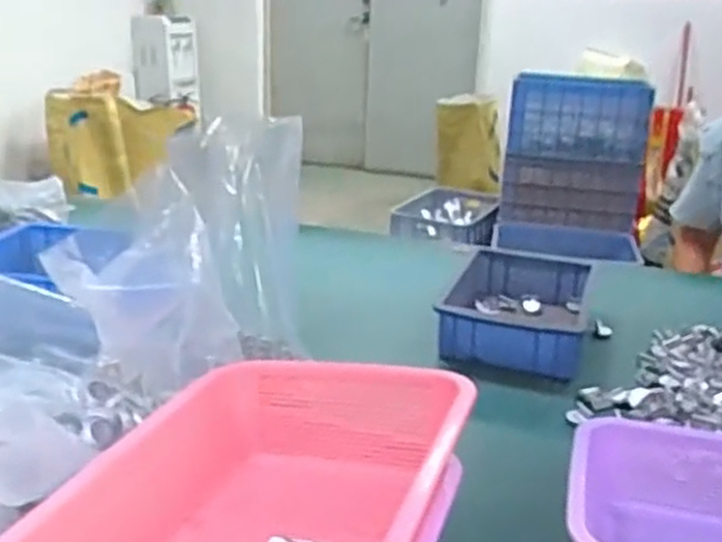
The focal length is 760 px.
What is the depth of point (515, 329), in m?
0.959
